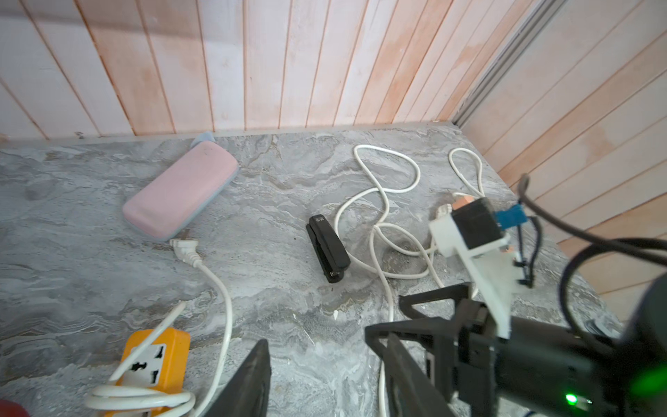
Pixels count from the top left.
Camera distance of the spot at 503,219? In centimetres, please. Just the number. 16.7
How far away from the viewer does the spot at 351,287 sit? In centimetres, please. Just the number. 37.1
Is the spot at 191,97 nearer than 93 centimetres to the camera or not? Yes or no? yes
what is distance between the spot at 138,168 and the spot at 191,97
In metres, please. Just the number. 0.140
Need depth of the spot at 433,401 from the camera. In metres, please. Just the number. 0.061
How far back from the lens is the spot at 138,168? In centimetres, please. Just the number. 37.5
